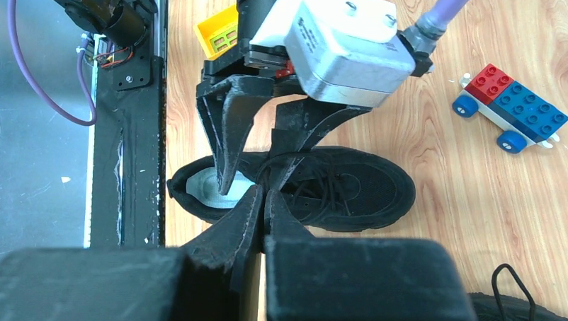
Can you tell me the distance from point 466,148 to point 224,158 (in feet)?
1.02

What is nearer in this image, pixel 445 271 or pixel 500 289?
pixel 445 271

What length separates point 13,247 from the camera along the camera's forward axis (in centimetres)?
48.5

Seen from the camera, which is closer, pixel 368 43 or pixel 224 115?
pixel 368 43

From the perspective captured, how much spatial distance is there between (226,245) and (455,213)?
1.194 feet

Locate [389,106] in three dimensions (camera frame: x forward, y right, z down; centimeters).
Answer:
(40.4, 14.0, -7.2)

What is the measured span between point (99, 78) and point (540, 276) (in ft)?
2.22

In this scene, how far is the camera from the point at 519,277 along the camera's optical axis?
33.5 cm

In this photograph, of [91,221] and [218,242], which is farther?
[91,221]

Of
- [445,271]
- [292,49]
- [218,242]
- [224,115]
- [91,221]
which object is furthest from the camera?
[91,221]

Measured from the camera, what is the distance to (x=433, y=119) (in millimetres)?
390

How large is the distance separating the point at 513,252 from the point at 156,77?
21.40 inches

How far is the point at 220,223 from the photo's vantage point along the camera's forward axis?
0.321 feet

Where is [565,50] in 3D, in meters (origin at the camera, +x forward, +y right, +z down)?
(0.372, 0.341, -0.134)

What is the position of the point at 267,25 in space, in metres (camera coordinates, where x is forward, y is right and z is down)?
(0.154, -0.009, -0.069)

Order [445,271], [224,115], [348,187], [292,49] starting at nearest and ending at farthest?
[445,271] → [292,49] → [224,115] → [348,187]

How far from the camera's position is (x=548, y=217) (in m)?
0.35

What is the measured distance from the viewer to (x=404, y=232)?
374 millimetres

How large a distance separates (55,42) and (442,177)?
2.244 feet

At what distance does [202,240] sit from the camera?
0.273ft

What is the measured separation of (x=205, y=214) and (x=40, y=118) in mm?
415

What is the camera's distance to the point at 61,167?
1.616 ft

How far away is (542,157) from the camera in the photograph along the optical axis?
0.36m
